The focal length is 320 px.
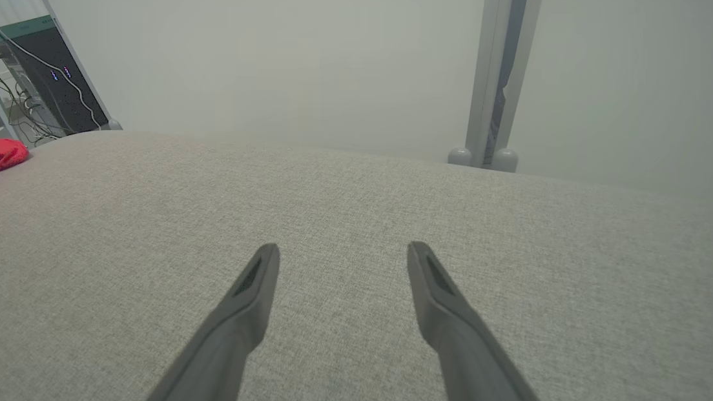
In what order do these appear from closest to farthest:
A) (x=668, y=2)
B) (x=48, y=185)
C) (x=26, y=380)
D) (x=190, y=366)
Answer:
(x=190, y=366), (x=26, y=380), (x=48, y=185), (x=668, y=2)

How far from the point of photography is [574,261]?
0.602 ft

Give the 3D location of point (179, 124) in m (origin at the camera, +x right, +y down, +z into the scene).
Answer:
(-0.449, -0.194, 0.798)

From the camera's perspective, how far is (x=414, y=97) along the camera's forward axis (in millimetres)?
549

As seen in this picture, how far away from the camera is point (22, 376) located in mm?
139

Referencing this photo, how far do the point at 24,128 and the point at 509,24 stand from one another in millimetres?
2097

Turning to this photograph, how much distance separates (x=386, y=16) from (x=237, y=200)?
0.40m

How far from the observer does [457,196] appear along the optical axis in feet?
0.81

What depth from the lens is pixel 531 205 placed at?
231 mm

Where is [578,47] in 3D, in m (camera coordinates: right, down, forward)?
(0.291, -0.200, 0.439)

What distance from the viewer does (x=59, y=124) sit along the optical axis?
1.38 metres

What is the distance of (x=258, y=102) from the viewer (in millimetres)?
672

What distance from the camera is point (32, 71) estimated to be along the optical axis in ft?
4.15

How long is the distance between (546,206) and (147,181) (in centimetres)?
34.2

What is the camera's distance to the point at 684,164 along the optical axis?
17.96 inches

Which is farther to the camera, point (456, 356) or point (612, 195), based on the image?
point (612, 195)

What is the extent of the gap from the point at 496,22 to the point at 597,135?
0.720ft

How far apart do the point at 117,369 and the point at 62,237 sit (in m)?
0.15

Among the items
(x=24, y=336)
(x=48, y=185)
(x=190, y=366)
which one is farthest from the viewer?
(x=48, y=185)

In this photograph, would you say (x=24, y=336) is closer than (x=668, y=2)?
Yes

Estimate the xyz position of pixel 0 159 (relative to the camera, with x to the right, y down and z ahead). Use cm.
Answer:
(-46.2, -5.5, 37.6)

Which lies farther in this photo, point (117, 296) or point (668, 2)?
point (668, 2)

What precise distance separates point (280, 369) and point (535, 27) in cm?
51.4
